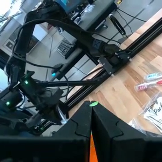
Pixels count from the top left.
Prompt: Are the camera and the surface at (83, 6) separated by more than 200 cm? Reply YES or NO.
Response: NO

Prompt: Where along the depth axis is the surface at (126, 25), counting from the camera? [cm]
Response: 291.6 cm

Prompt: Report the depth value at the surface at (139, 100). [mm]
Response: 512 mm

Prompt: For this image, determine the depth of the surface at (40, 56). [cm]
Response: 462.2 cm

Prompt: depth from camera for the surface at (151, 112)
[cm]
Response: 43.9 cm

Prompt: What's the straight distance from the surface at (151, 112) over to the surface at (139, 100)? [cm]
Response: 7.8 cm

